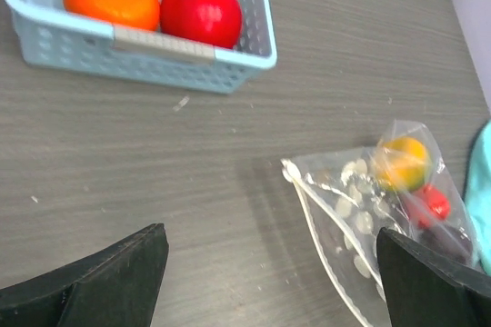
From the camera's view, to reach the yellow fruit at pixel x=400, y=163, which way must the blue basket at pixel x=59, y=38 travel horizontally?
Right.

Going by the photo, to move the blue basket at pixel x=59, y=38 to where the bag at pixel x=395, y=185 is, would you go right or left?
Right.

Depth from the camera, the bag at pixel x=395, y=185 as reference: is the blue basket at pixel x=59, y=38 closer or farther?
Closer.

